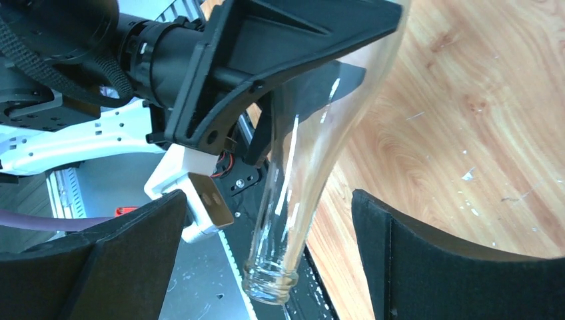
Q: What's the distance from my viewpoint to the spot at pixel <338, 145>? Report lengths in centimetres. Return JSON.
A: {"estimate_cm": 17}
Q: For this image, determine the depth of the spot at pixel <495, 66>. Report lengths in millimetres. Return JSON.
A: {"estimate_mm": 329}
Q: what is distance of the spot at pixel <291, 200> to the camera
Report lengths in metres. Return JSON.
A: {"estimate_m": 0.16}
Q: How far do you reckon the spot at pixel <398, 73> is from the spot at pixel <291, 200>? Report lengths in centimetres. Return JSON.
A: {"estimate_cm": 29}
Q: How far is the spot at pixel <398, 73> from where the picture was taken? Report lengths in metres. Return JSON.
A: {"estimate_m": 0.38}
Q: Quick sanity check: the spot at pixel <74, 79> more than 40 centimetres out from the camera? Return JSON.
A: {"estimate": false}
